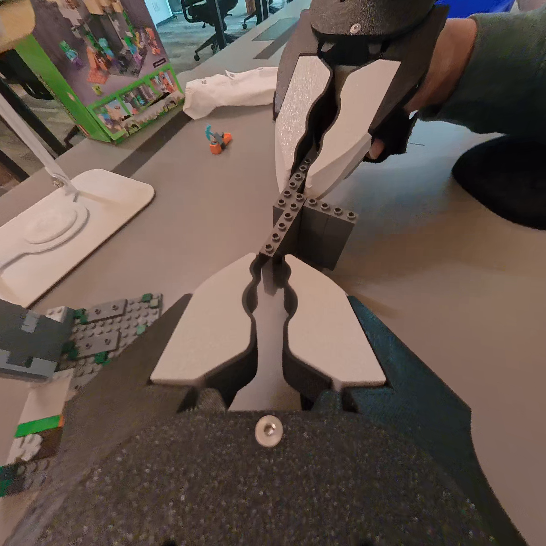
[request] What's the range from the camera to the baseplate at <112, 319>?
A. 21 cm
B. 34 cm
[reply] A. 21 cm
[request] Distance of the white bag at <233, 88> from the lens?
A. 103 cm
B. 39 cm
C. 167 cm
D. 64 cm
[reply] B. 39 cm
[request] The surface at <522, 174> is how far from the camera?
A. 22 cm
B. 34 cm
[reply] A. 22 cm
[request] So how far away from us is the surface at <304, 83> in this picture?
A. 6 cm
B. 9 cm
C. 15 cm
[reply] C. 15 cm
